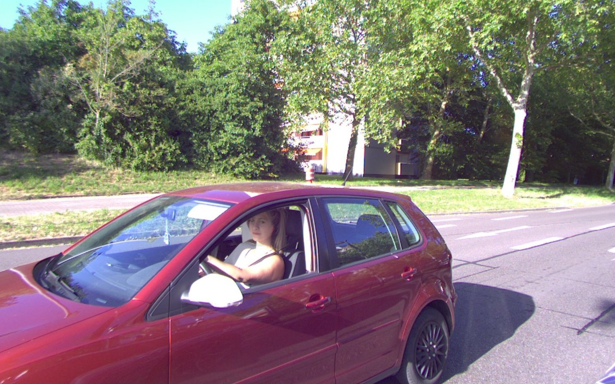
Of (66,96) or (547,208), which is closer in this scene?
(66,96)

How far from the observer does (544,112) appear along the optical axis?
5050 cm

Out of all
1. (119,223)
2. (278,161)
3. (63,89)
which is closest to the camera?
(119,223)

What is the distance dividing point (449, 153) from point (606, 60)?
15.8 m

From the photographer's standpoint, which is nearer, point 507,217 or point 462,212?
point 507,217

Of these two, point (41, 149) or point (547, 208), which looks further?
point (547, 208)

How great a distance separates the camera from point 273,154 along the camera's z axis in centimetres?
2441

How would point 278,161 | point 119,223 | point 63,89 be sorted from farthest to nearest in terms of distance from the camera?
point 278,161 → point 63,89 → point 119,223

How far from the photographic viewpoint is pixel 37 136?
1768 cm

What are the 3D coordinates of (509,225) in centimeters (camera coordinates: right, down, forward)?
(625, 99, 1362)

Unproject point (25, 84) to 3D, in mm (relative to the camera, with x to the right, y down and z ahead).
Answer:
(-14063, -5163, 19586)

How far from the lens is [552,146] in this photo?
165ft

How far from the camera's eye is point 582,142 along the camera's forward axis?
168ft

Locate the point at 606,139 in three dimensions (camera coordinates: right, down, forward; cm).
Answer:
(3732, -648, 5548)

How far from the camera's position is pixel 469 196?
2107 cm

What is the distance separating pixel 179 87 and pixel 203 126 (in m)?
2.44

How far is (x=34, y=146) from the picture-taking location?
17333mm

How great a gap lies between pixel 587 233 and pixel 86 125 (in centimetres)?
1942

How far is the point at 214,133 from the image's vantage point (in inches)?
836

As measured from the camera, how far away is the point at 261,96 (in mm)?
23600

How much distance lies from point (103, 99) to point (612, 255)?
18.2 metres

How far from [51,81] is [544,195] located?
27.8 metres

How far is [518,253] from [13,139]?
19204 millimetres
